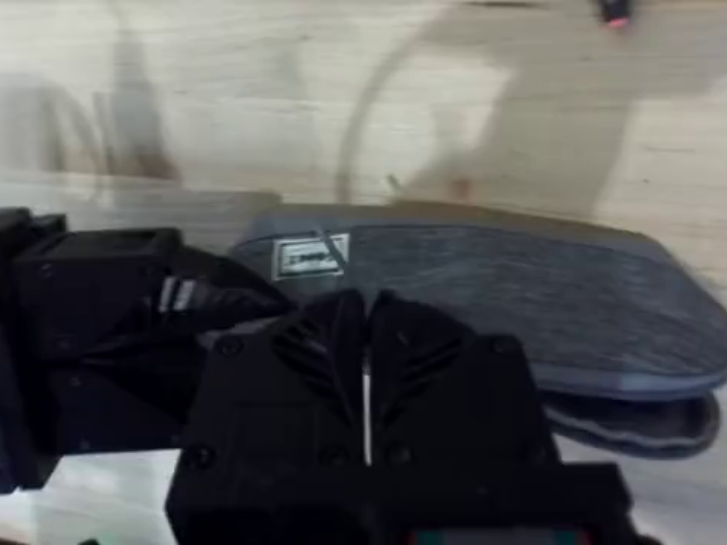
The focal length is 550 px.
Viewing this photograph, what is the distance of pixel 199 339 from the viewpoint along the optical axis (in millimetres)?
230

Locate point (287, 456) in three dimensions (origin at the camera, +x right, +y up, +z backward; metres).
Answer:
(-0.015, -0.037, -0.112)

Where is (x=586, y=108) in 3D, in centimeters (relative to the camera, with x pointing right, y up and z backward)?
(10.2, 7.5, -25.2)

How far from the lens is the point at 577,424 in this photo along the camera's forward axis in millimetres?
210

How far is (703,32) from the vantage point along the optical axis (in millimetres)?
233

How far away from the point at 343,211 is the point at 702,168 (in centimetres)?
16.6

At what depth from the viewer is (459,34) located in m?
0.254

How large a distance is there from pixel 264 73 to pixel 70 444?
19.2cm

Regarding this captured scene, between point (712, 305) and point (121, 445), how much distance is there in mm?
243

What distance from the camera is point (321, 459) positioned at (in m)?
0.111

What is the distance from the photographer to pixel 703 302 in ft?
0.719

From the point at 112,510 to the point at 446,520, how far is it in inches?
14.81

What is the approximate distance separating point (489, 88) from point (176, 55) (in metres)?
0.162

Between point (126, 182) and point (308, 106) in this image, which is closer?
point (308, 106)

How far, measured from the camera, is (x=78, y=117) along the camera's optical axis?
1.017ft

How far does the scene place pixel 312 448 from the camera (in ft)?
0.373

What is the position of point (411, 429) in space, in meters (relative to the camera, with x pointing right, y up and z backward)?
(0.010, -0.034, -0.119)

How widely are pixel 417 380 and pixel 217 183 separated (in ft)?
0.672

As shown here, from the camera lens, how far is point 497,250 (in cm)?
23.6

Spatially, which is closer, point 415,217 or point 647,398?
point 647,398

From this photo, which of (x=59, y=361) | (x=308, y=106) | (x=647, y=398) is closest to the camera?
(x=647, y=398)

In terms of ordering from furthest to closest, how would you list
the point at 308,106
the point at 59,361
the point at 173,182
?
1. the point at 173,182
2. the point at 308,106
3. the point at 59,361

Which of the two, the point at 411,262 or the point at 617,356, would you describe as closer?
the point at 617,356
